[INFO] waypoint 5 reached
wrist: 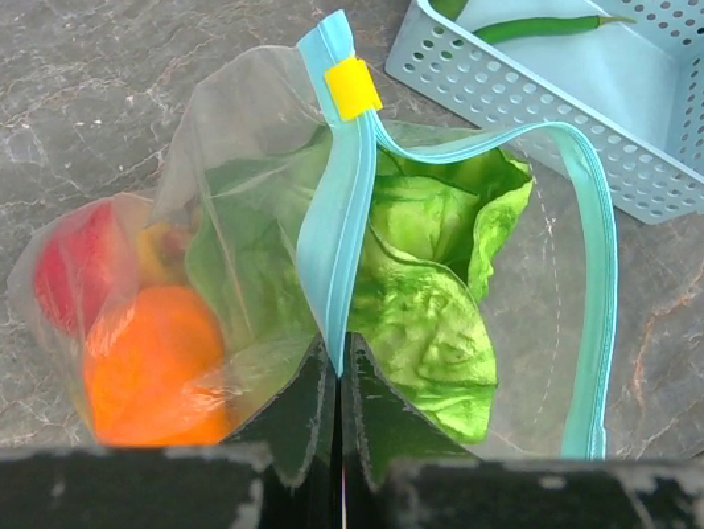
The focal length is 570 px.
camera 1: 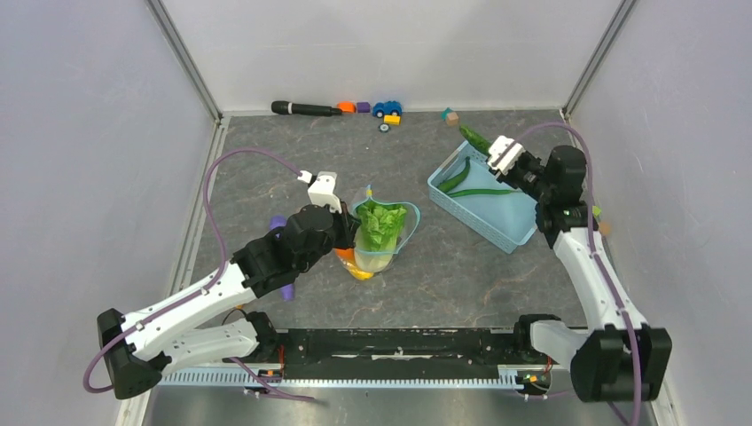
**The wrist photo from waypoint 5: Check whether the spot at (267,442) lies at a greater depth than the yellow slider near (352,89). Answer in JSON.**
{"value": false}

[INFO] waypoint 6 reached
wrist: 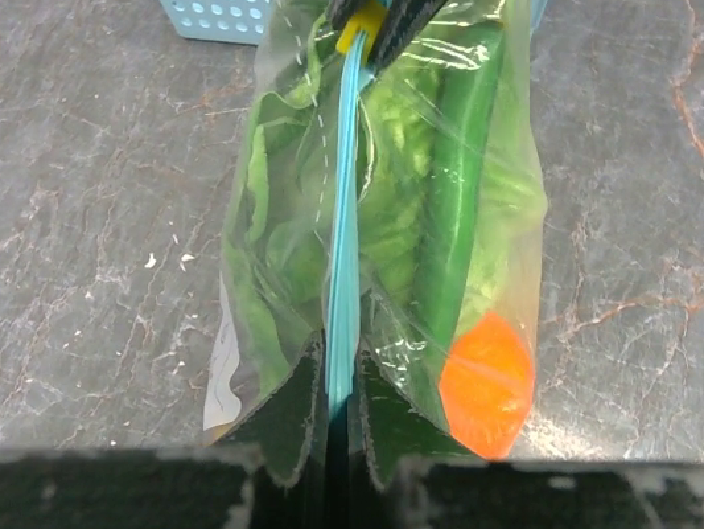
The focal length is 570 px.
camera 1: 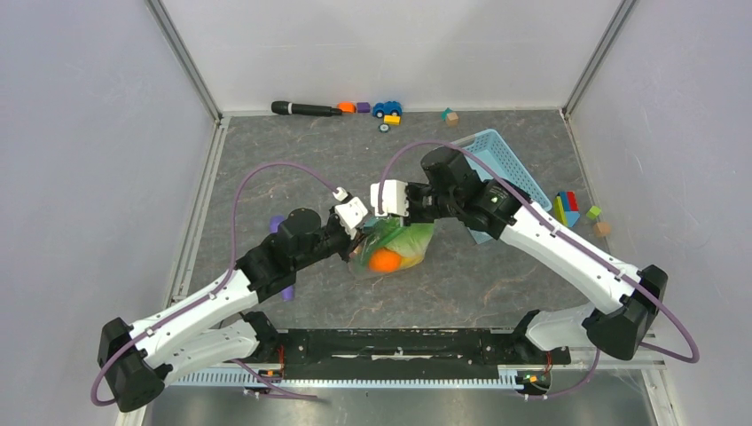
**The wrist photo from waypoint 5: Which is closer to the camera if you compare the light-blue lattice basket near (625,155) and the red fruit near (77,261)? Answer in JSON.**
{"value": "red fruit"}

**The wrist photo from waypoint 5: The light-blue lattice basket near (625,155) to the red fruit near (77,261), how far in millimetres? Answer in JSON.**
{"value_mm": 373}

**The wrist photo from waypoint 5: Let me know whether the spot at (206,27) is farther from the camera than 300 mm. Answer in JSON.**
{"value": true}

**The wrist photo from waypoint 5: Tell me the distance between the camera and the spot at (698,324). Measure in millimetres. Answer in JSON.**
{"value_mm": 489}

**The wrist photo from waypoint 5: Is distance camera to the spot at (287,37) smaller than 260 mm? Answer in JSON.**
{"value": false}

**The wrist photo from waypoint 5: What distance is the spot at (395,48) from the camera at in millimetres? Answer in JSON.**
{"value_mm": 415}

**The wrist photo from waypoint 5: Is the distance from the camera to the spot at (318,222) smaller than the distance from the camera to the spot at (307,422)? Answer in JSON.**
{"value": false}

